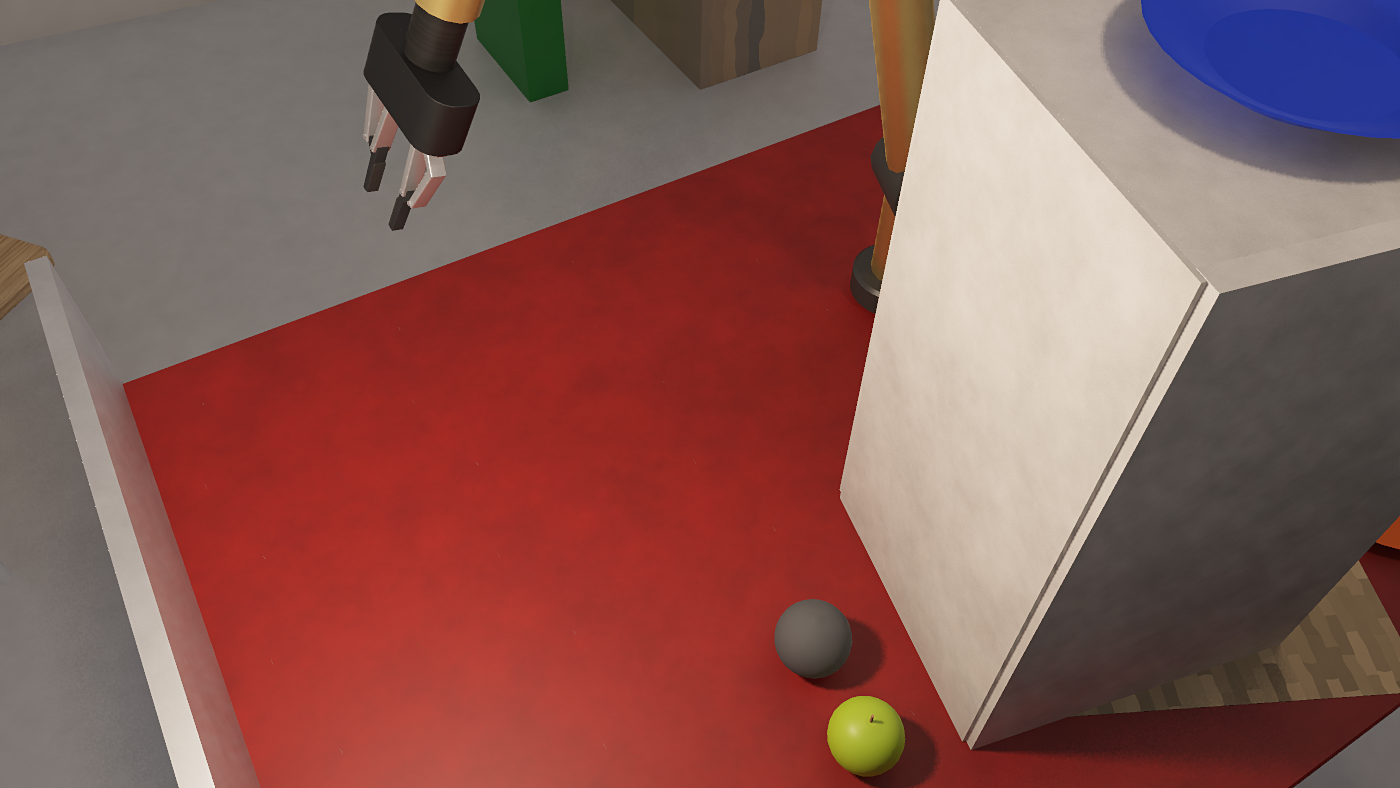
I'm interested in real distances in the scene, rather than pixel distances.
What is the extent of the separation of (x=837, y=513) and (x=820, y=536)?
0.106 feet

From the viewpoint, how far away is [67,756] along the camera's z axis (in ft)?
5.798

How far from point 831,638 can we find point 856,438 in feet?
0.605

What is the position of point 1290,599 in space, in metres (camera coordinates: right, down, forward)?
(0.480, 0.167, 0.881)

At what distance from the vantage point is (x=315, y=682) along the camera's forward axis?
0.934 m

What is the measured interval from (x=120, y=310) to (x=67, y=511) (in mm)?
538

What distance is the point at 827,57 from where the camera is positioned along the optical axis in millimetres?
3088

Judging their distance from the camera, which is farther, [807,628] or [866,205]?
[866,205]

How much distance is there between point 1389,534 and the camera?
1.034 m

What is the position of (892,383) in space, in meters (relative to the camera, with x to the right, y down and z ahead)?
(0.155, -0.008, 0.871)

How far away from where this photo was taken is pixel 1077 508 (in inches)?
25.44

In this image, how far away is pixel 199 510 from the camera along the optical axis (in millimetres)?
1044

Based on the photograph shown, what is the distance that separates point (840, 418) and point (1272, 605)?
43.1 cm

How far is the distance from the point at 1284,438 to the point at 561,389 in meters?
0.710

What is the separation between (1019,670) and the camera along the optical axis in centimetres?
79.3

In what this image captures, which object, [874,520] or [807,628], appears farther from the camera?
[874,520]

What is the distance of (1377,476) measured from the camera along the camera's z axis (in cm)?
73.4

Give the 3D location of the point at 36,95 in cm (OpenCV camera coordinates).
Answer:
(-178.0, -80.1, 290.6)

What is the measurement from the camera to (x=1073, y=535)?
664 mm

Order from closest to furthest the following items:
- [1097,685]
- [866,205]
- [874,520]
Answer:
1. [1097,685]
2. [874,520]
3. [866,205]

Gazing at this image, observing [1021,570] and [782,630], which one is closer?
[1021,570]

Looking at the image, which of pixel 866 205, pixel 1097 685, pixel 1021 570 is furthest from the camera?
pixel 866 205

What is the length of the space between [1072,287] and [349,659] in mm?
686
